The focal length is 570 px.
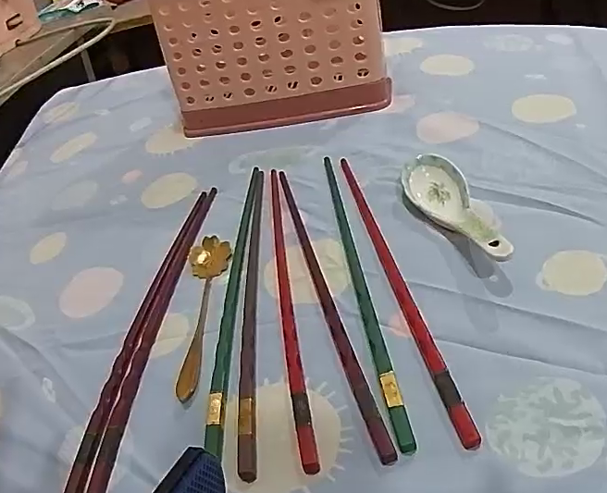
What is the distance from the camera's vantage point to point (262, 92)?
0.47 meters

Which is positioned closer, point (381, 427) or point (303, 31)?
point (381, 427)

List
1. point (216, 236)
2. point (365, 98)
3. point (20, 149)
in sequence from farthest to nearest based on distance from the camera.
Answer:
point (20, 149)
point (365, 98)
point (216, 236)

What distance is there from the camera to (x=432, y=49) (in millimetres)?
545

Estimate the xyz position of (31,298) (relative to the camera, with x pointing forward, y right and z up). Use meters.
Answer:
(0.376, -0.196, -0.031)

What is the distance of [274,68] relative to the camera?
450 mm

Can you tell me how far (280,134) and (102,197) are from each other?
0.16m

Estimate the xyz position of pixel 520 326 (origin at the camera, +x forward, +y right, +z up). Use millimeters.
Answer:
(261, 104, -39)

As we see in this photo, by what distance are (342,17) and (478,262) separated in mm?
229

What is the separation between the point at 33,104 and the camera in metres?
0.75

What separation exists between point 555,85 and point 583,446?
0.34 meters

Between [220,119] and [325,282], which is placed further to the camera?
[220,119]

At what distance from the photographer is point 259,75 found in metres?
0.46

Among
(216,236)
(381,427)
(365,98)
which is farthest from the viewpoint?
(365,98)

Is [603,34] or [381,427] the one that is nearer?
[381,427]

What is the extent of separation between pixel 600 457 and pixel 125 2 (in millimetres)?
993

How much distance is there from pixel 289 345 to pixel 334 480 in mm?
79

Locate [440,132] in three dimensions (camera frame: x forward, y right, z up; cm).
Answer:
(41.3, 9.9, 8.5)

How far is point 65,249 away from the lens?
0.41m

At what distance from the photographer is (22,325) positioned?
0.36 meters

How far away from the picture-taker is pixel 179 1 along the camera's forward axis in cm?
42.4

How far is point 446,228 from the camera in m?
0.33

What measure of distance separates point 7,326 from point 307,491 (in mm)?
253
